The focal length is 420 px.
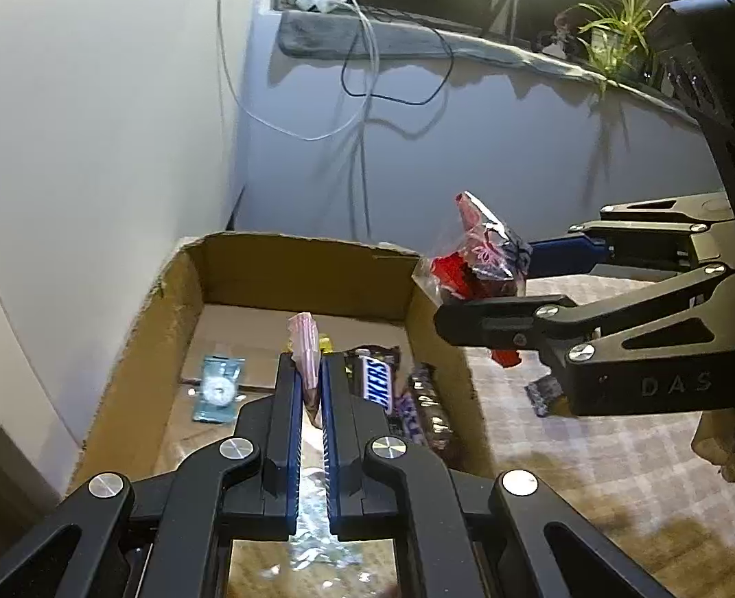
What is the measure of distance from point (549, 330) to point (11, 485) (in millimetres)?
253

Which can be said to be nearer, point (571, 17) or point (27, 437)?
point (27, 437)

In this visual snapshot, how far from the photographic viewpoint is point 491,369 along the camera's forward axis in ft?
1.006

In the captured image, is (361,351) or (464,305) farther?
(361,351)

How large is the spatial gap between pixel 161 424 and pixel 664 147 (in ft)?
3.380

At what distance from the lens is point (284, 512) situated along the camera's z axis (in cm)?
6.9

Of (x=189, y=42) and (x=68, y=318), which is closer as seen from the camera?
(x=68, y=318)

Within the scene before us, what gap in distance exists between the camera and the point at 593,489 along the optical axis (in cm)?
23.2

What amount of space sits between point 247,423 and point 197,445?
15.0cm

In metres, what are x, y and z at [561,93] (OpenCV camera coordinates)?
(0.378, -0.370, 0.669)

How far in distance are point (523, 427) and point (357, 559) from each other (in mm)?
161

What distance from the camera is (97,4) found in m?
0.153

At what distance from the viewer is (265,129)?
0.688 meters

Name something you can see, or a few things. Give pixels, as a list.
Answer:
- thin pink wrapper (304, 342)

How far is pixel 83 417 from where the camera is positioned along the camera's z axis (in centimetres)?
21.4

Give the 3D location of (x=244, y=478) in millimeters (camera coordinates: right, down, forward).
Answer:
(-23, 36, 75)

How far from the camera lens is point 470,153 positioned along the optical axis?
2.426 ft

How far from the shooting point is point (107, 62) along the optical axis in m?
0.185
